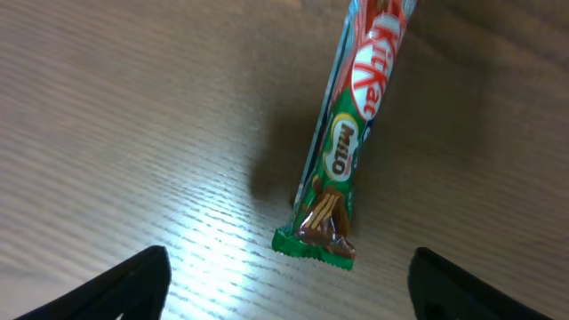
From the fingertips, the distance to the KitKat bar comes to 3.1 centimetres.
